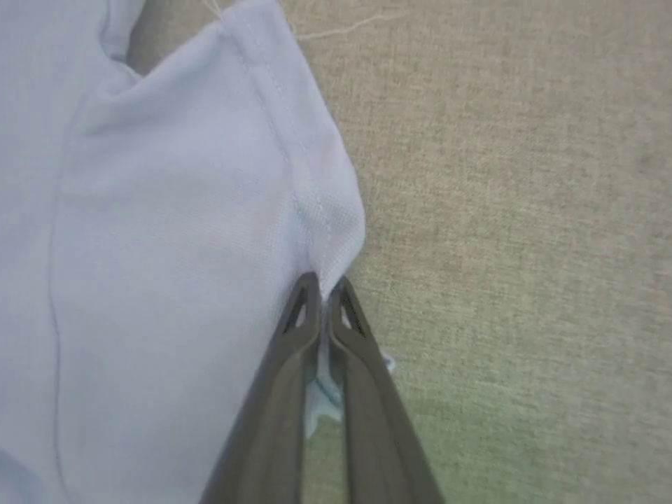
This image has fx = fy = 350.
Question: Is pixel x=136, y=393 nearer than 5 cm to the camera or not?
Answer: No

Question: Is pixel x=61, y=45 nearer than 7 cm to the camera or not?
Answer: No

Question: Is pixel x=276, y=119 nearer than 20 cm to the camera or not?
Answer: Yes

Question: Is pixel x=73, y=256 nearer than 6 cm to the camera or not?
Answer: No

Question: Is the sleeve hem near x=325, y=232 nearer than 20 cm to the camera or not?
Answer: Yes

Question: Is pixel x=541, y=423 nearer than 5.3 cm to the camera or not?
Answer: No

